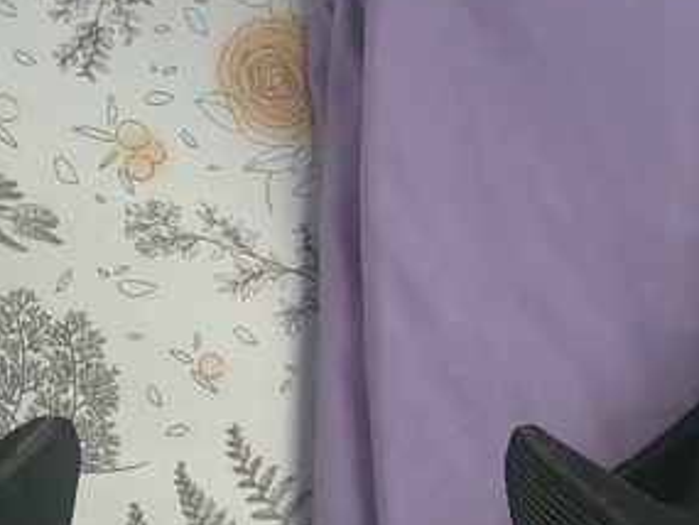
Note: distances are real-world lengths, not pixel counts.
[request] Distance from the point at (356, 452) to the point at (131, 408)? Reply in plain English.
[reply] Somewhere around 6.7cm.
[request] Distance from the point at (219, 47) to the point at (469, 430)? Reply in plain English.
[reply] Somewhere around 13.9cm.
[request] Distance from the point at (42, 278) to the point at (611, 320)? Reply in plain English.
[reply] Somewhere around 18.1cm.
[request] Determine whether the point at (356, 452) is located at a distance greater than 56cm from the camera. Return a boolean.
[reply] False
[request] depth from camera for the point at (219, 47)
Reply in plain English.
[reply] That's 29.9cm.
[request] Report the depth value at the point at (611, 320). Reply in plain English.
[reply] Roughly 32.0cm.
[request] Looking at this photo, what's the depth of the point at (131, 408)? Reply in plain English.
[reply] The camera is 27.3cm from the point at (131, 408).
